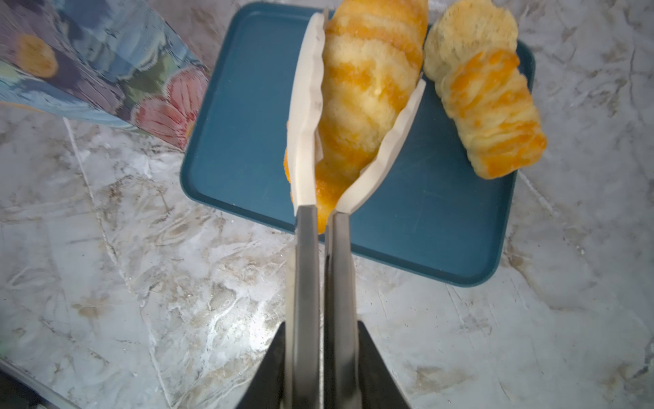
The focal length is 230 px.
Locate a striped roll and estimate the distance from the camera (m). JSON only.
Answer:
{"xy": [364, 91], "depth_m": 0.118}

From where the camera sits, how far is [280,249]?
0.278 m

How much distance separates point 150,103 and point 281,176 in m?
0.167

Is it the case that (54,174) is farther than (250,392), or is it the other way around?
(54,174)

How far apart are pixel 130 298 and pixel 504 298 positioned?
0.443 meters

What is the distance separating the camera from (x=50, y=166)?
0.346 m

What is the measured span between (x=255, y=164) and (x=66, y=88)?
0.171 m

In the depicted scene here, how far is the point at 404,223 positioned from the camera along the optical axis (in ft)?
0.841

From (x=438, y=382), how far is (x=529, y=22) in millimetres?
399

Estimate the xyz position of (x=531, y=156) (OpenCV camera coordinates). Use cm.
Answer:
(18.7, -3.9, 20.4)

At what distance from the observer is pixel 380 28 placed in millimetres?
120

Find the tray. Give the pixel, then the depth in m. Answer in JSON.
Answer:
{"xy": [241, 105], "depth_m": 0.306}

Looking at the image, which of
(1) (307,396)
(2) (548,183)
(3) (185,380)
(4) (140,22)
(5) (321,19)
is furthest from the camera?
(3) (185,380)

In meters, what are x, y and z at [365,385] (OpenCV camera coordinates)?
(0.012, 0.048, 0.064)

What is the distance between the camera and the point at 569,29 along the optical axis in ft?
0.877

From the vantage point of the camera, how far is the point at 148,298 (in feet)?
0.963

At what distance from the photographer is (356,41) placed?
0.119 m

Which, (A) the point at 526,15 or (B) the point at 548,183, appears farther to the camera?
(A) the point at 526,15

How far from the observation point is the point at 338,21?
12.4 cm
